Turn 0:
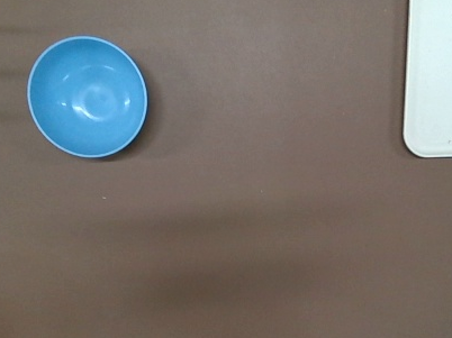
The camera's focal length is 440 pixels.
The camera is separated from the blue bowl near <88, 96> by 52.7cm.
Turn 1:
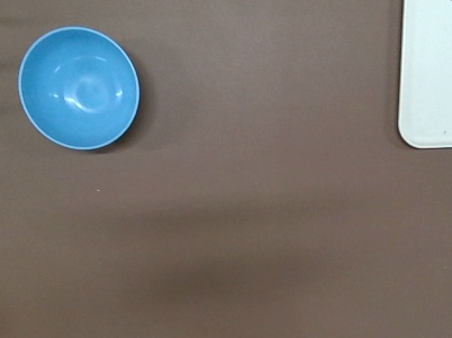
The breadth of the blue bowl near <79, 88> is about 13.3cm.
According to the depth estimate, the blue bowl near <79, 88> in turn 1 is 52.3cm from the camera.
